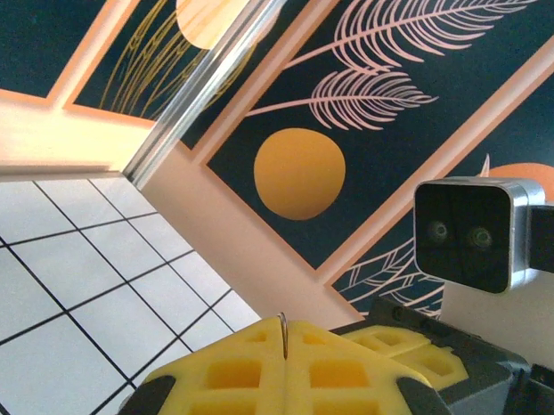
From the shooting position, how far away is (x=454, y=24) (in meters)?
0.588

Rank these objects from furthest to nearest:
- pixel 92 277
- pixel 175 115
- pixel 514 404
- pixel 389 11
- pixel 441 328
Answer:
pixel 175 115 → pixel 389 11 → pixel 92 277 → pixel 441 328 → pixel 514 404

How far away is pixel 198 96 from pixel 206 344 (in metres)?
0.455

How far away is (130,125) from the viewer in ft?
2.097

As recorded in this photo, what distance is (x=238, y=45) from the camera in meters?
0.658

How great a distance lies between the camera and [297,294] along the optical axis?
709mm

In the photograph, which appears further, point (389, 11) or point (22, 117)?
point (389, 11)

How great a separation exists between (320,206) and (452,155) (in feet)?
0.817

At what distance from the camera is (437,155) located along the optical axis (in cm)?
61.9

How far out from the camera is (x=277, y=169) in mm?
691

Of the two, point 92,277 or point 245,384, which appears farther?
point 92,277

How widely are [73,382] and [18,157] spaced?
0.329m

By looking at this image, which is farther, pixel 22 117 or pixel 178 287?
pixel 178 287

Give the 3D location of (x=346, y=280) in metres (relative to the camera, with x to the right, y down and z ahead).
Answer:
(0.136, 0.143, 0.683)

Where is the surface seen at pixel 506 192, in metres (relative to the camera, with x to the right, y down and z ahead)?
(0.080, -0.005, 0.122)

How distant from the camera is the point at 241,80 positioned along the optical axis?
0.686 metres

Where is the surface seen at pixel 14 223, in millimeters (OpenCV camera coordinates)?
(-309, 19, 412)

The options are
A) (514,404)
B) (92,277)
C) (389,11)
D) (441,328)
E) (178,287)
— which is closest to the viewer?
(514,404)

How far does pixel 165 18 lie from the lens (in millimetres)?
509

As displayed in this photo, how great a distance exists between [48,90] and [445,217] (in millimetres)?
493

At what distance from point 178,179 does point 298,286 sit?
13.13 inches

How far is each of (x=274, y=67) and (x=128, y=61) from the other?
267 mm

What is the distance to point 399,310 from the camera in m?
0.162
